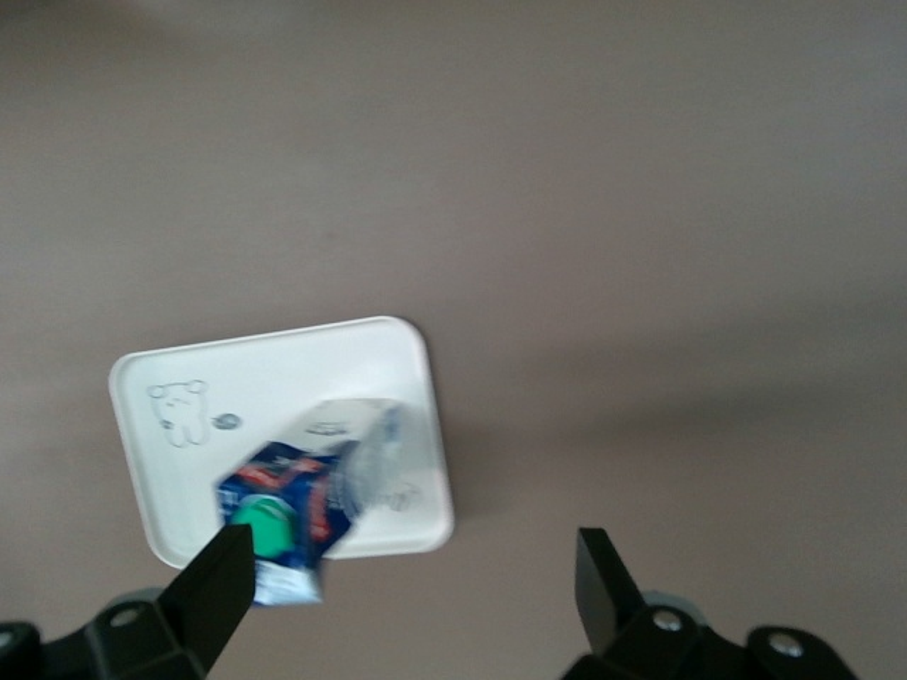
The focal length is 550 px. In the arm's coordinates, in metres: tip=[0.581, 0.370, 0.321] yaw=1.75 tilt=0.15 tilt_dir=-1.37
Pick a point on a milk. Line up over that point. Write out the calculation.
Milk: pixel (291, 517)
Going straight down, the gripper lands at: (497, 366)
Offset right in the picture ≈ -0.099 m
Offset up in the picture ≈ -0.052 m
Picture right, in the arm's axes = (cos(yaw), sin(yaw)) = (cos(1.75), sin(1.75)) = (-0.178, 0.984)
Picture up, in the arm's axes = (-sin(yaw), cos(yaw)) = (-0.984, -0.178)
Move = offset right × picture right + offset up × picture up = -0.099 × (-0.178, 0.984) + (-0.052) × (-0.984, -0.178) = (0.069, -0.088) m
Target = tip + move = (0.581, 0.370) + (0.069, -0.088) = (0.650, 0.282) m
Length of the move = √(0.069² + (-0.088)²) = 0.112 m
Lined up already (within 0.02 m)? 0.112 ≥ 0.02, so no
